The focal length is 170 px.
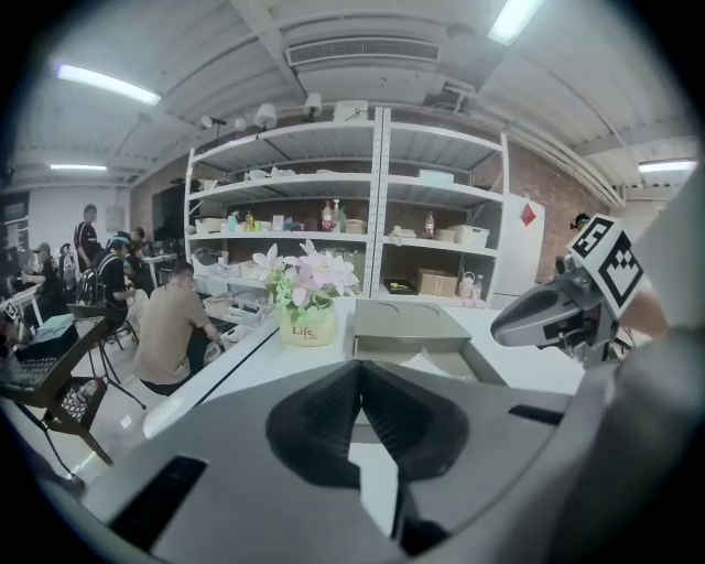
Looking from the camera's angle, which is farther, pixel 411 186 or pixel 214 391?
pixel 411 186

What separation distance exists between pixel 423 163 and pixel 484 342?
5.871ft

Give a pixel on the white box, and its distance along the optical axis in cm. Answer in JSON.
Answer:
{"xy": [431, 365], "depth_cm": 26.7}

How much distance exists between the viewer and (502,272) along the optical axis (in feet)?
3.65

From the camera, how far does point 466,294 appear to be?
1.20 meters

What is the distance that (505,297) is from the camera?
1.15 meters

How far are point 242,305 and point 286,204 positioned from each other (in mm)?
1200

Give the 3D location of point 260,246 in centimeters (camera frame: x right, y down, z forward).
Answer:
(-117.0, -44.1, 187.8)

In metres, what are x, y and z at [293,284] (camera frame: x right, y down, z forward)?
(-0.095, 0.005, 0.247)

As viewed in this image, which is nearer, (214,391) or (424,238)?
(214,391)

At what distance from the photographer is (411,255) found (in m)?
1.71

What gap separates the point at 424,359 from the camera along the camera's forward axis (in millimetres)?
278

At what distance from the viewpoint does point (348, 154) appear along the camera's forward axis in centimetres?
145.4

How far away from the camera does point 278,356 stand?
0.908 ft

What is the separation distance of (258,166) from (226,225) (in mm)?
916

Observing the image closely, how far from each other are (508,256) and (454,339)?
4.482 ft

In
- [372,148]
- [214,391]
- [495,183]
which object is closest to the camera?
[214,391]

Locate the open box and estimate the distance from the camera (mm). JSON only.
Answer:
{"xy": [402, 325], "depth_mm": 324}

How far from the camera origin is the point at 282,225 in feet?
4.17
